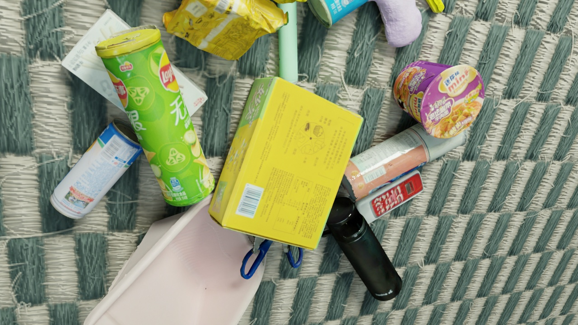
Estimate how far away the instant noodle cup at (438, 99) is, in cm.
64.1
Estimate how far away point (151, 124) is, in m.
0.469
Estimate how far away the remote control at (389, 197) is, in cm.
76.1
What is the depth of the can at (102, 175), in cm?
54.0
